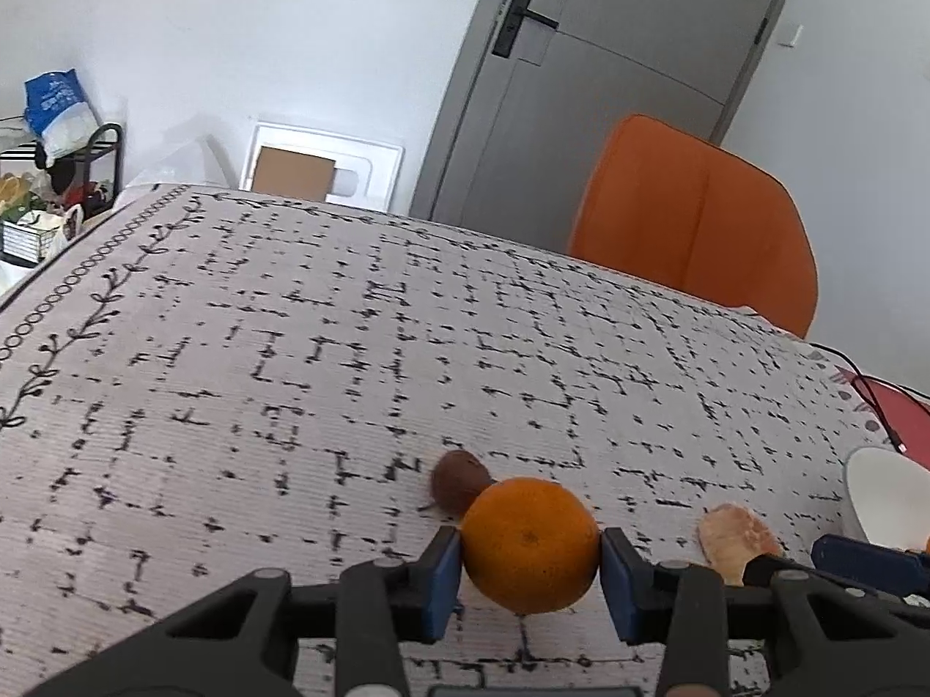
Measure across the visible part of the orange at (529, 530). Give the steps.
Physical span ≈ 3.8 cm
Edge pixels: (522, 477), (541, 613)
Apparent span = √((541 − 522)² + (613 − 477)²) = 137 px
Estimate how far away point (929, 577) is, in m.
0.174
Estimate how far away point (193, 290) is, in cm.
25.8
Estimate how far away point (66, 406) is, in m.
0.163
